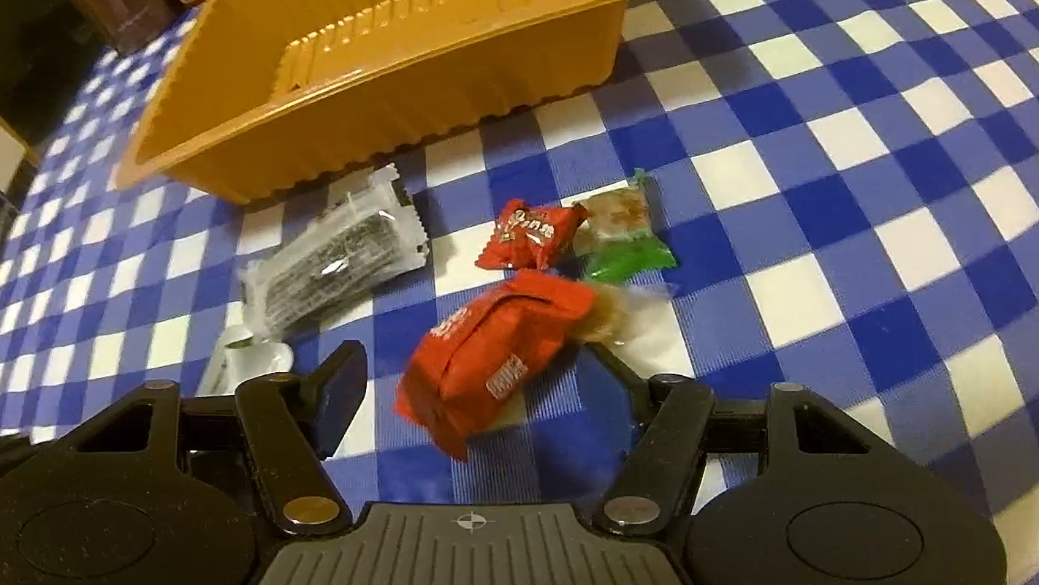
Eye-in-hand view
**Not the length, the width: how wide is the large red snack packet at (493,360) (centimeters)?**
About 3.1 cm, judging by the image.

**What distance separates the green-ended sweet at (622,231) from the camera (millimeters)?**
Estimated at 179 mm.

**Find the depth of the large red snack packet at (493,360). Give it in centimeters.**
It's 15.6 cm away.

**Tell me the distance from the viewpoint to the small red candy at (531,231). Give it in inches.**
Around 7.5 in.

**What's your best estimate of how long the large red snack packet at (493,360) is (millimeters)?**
It comes to about 64 mm.

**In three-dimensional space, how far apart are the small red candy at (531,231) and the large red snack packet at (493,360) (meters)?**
Looks like 0.052 m.

